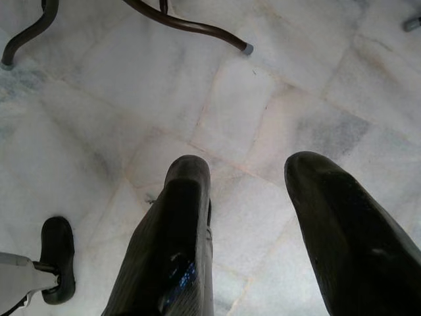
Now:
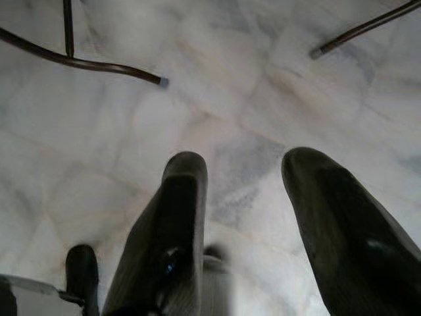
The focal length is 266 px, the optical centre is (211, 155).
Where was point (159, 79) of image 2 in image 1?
[245, 45]
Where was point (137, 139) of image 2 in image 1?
[217, 107]
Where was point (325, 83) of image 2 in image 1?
[418, 59]
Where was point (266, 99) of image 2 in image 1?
[352, 73]
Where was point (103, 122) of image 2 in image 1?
[182, 87]
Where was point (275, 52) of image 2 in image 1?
[364, 22]
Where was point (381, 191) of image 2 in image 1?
out of view
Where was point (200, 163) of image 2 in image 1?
on the gripper
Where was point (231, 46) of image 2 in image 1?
[317, 13]
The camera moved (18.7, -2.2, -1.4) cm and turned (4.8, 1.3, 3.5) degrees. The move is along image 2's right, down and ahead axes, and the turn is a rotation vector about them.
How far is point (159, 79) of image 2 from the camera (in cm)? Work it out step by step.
Same point in image 1: (245, 45)
Lens distortion: small
With the camera's turn undone = (245, 45) rotated by (-4.8, -1.3, -3.5) degrees = (232, 69)
Shift in x = 232 - 159 = 73 px
Pixels from centre = 232 - 211 = 21 px
Depth = (focal length × move right - pixels from centre × move ahead) / shift = (266 × 18.7 - 21 × (-1.4)) / 73 = (4974.2 - (-29.4)) / 73 = 5003.6 / 73 = 68.5 cm
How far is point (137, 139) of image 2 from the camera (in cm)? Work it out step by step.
Same point in image 1: (217, 107)
Lens distortion: small
With the camera's turn undone = (217, 107) rotated by (-4.8, -1.3, -3.5) degrees = (209, 130)
Shift in x = 209 - 137 = 72 px
Pixels from centre = 209 - 211 = -2 px
Depth = (focal length × move right - pixels from centre × move ahead) / shift = (266 × 18.7 - (-2) × (-1.4)) / 72 = (4974.2 - 2.8) / 72 = 4971.4 / 72 = 69.0 cm
